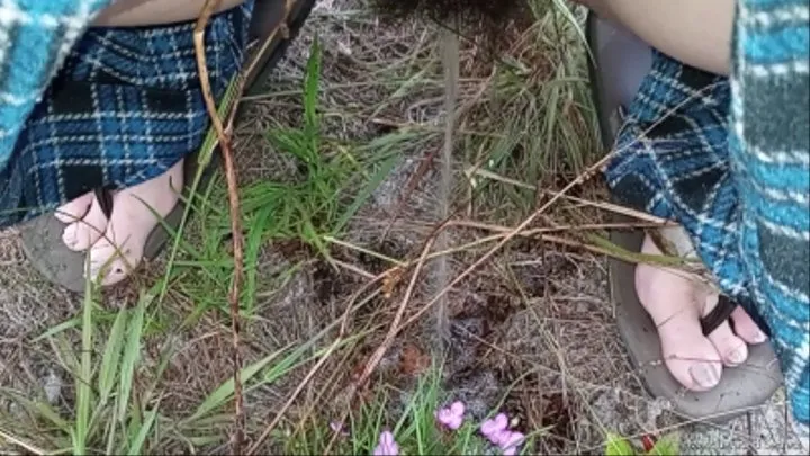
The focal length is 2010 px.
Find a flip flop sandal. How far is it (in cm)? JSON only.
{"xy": [630, 311], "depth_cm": 122.7}
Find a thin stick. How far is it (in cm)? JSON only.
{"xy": [545, 208], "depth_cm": 110.5}
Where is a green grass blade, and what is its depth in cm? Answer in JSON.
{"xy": [131, 356], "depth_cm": 110.9}
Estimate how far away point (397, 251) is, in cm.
125.4
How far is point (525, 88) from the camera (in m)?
1.292
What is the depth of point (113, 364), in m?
1.123
